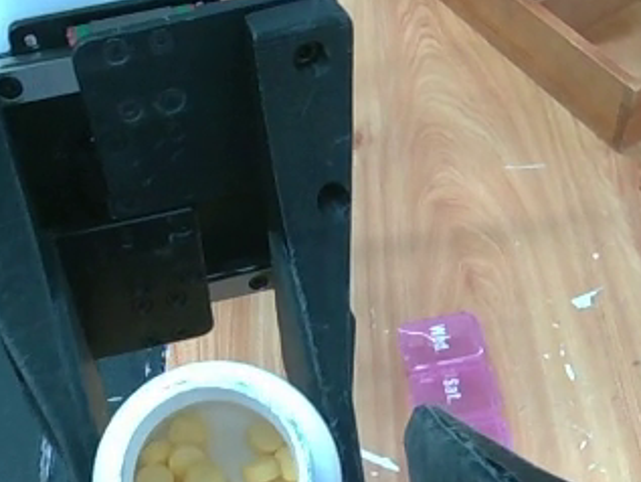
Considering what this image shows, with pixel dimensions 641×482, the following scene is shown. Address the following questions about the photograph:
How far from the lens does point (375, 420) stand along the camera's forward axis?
39.9 centimetres

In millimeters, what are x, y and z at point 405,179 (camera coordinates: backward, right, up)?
(-487, 49, 36)

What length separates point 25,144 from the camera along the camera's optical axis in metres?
0.188

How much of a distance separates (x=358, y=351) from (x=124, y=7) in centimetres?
27.4

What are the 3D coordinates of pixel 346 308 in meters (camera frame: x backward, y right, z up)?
(-0.186, 0.006, -0.016)

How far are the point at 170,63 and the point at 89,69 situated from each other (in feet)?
0.059

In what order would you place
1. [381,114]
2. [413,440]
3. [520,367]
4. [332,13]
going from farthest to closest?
[381,114] → [520,367] → [332,13] → [413,440]

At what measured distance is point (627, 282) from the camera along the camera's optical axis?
1.393 feet

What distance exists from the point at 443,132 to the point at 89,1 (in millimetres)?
347

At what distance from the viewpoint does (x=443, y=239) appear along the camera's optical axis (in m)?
0.458

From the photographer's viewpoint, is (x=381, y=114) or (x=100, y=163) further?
(x=381, y=114)

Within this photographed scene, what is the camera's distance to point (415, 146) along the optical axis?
19.71 inches

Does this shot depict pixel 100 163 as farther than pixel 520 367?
No

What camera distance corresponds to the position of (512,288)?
432 millimetres

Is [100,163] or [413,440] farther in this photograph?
[100,163]

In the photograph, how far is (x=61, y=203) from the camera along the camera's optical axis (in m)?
0.199

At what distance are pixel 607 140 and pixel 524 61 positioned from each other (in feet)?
0.250

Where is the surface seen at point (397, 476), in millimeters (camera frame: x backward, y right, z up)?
(-379, 37, -114)

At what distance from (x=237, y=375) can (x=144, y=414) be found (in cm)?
2.0

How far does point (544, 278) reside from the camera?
43.3 cm

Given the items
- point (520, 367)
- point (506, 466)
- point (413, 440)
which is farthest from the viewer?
point (520, 367)

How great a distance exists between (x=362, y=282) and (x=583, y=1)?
0.216 meters

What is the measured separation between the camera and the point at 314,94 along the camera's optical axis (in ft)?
0.584
